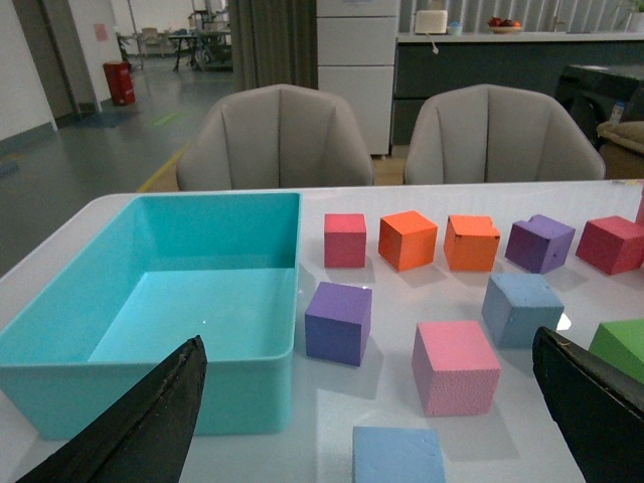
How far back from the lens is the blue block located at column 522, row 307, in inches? 16.3 in
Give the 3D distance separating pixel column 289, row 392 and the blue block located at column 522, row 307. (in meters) 0.254 m
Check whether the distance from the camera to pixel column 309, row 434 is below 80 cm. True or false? true
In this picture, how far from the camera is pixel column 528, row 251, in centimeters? 56.7 cm
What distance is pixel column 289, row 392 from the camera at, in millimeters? 336 mm
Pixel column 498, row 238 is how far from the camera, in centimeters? 54.5 cm
